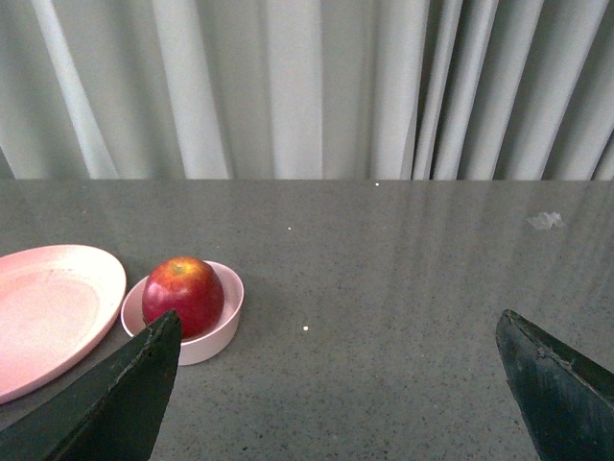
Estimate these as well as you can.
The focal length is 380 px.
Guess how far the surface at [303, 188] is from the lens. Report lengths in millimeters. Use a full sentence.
The surface at [303, 188] appears at a camera distance of 702 millimeters.
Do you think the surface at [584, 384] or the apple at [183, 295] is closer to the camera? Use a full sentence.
Of the surface at [584, 384] and the apple at [183, 295], nearest the camera position is the surface at [584, 384].
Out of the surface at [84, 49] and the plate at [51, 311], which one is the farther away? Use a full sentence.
Seen from the camera, of the surface at [84, 49] and the plate at [51, 311] the further one is the surface at [84, 49].
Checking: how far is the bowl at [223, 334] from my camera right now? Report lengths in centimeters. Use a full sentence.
The estimated depth of the bowl at [223, 334] from the camera is 37.1 centimeters.
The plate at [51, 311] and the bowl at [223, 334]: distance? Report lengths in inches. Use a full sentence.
The plate at [51, 311] and the bowl at [223, 334] are 8.4 inches apart.
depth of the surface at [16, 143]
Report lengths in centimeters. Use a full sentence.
The surface at [16, 143] sits 70.5 centimeters from the camera.
